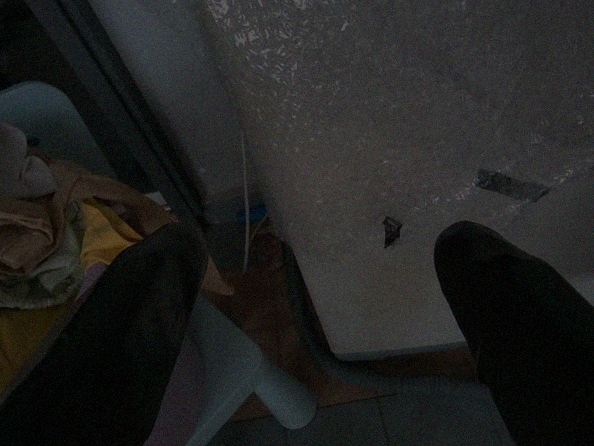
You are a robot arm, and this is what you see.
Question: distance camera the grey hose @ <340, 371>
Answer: 82.1 cm or so.

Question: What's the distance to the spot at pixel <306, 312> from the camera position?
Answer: Roughly 90.6 cm from the viewpoint.

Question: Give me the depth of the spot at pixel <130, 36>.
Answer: I'd estimate 76.8 cm.

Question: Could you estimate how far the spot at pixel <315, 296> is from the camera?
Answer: Maybe 59.2 cm.

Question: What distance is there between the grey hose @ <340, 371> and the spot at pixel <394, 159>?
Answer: Roughly 63.7 cm in a straight line.

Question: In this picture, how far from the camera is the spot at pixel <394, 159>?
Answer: I'd say 30.6 cm.

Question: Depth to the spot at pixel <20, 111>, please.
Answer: Somewhere near 45.6 cm.

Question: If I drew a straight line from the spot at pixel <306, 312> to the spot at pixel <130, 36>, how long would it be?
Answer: Estimated: 71.1 cm.

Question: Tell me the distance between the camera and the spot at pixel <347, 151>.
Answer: It's 30.3 cm away.

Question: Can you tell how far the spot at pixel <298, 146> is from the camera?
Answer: It's about 30.6 cm away.

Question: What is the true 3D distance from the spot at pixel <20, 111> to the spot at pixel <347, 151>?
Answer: Approximately 41.6 cm.

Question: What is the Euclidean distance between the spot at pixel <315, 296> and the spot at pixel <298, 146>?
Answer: ~33.8 cm

